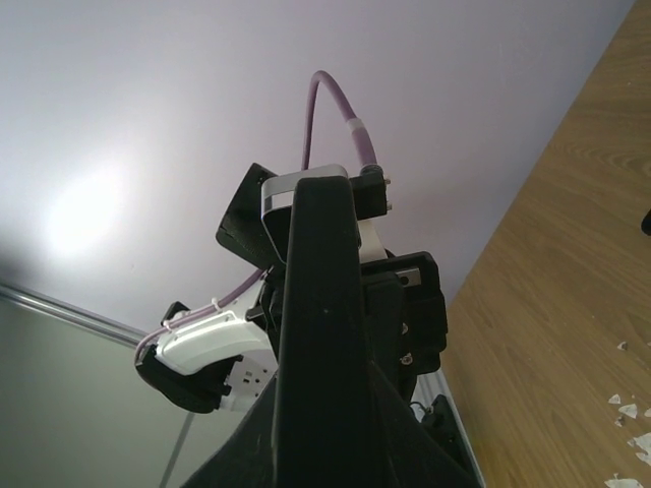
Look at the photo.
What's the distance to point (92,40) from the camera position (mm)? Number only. 675
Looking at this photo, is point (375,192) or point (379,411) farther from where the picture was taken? point (375,192)
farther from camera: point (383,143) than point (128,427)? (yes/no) no
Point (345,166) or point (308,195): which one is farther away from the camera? point (345,166)
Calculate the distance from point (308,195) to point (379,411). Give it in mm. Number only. 58
